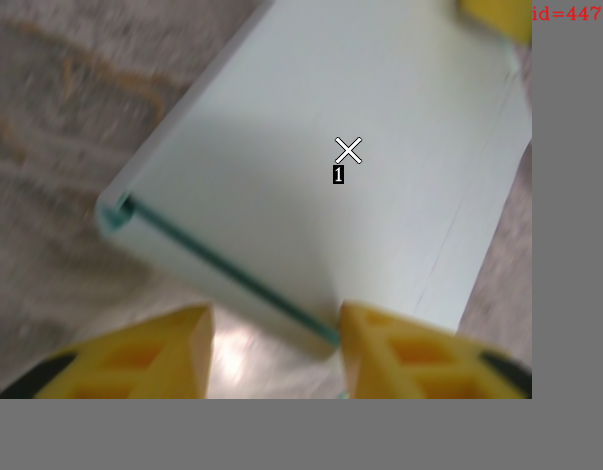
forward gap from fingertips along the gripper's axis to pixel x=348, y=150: 2.2 cm
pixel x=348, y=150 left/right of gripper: right
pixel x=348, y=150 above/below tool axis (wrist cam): 4.4 cm up
